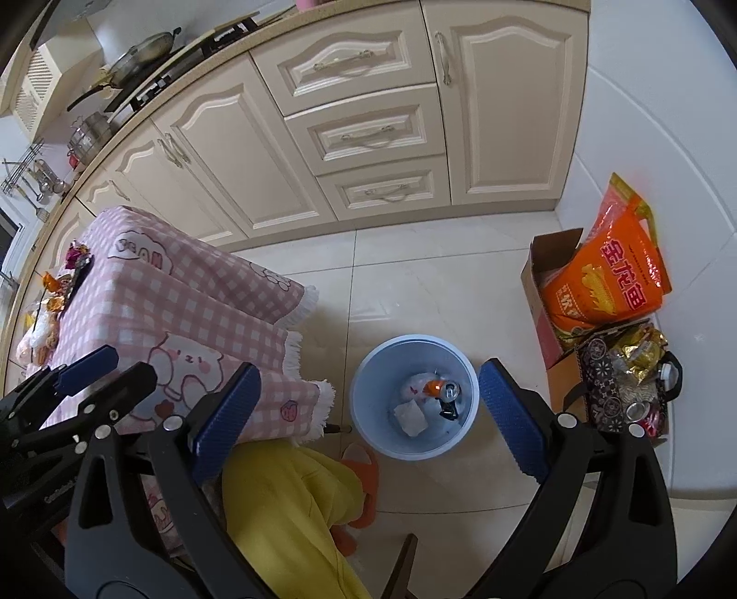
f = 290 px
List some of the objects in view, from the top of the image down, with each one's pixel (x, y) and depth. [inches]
1. beige kitchen cabinet: [365, 51], 18.9 in
2. beige kitchen cabinet: [401, 123], 25.8 in
3. beige kitchen cabinet: [227, 128], 25.6 in
4. beige kitchen cabinet: [145, 168], 28.7 in
5. beige kitchen cabinet: [422, 183], 33.1 in
6. cardboard box: [550, 252], 27.0 in
7. pink checkered tablecloth: [192, 310], 10.5 in
8. blue plastic bucket: [377, 382], 24.1 in
9. white crumpled tissue: [412, 419], 26.1 in
10. orange slipper: [368, 473], 24.3 in

